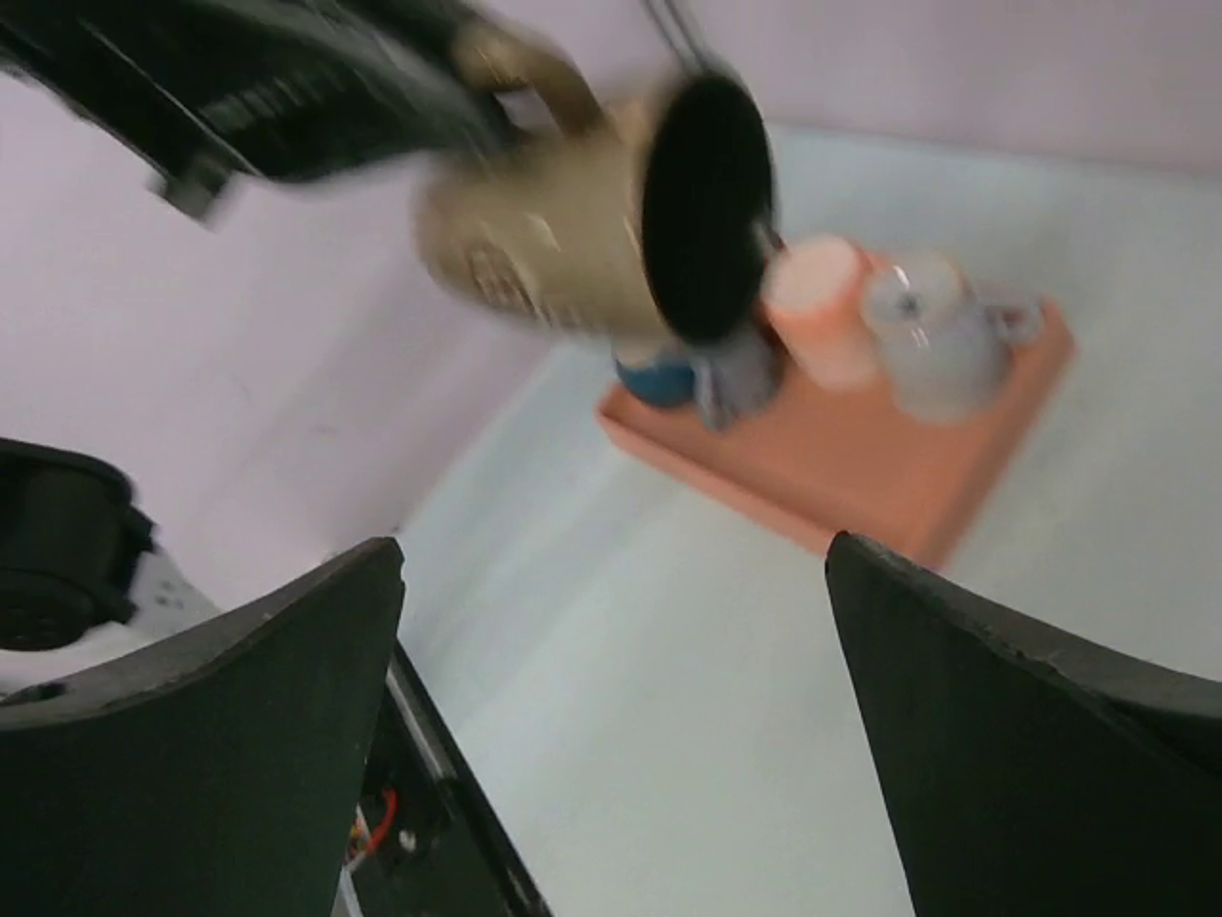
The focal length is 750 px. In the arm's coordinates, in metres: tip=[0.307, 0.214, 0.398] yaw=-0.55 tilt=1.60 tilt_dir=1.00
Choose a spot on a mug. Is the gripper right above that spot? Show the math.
Mug: at (564, 224)
Going straight down, the gripper lands at: (986, 893)
Gap right in the image ≈ 0.006 m (as if seen from straight overhead; perspective puts the point's pixel left of the landing spot)
Gap up in the image ≈ 0.069 m
Image right, in the arm's axes = (cos(yaw), sin(yaw)) = (cos(-0.55), sin(-0.55)) = (0.853, -0.523)
Image up, in the arm's axes = (-sin(yaw), cos(yaw)) = (0.523, 0.853)
Move = gap right × image right + gap up × image up = 0.006 × (0.853, -0.523) + 0.069 × (0.523, 0.853) = (0.041, 0.056) m
New position = tip + move = (0.307, 0.214) + (0.041, 0.056) = (0.348, 0.270) m
Length of the move = √(0.041² + 0.056²) = 0.069 m
Lined up (within 0.02 m)? 0.069 ≥ 0.02, so no
